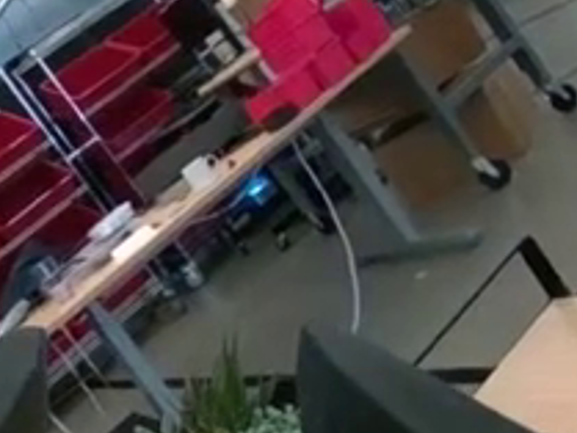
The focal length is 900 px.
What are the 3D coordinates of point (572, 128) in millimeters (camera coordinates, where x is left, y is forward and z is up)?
(-1070, 3813, 347)

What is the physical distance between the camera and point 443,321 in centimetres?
302.6

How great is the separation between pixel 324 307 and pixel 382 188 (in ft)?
1.75

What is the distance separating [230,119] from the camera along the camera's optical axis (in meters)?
3.49

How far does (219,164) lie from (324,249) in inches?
54.00

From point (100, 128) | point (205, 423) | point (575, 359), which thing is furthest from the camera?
point (100, 128)

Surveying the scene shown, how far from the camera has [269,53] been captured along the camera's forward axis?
3.31 meters

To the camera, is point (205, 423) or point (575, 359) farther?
point (205, 423)

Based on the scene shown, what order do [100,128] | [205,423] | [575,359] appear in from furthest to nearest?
[100,128]
[205,423]
[575,359]

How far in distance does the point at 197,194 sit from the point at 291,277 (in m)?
1.44

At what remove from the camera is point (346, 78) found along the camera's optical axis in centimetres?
322.4

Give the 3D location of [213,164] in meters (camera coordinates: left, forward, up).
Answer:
(0.268, 3.122, 0.181)

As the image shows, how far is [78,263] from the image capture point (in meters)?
2.97

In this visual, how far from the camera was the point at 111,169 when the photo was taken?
4773mm

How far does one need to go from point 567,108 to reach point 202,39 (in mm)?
2013

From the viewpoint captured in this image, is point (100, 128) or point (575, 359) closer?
point (575, 359)

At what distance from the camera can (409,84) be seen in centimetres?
372.2

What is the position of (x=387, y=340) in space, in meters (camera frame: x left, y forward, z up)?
(-0.310, 3.151, -0.416)

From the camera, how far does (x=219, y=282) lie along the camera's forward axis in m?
5.08

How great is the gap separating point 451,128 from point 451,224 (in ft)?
1.27

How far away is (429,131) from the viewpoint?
388.6 cm

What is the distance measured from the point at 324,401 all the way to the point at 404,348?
2.97 meters
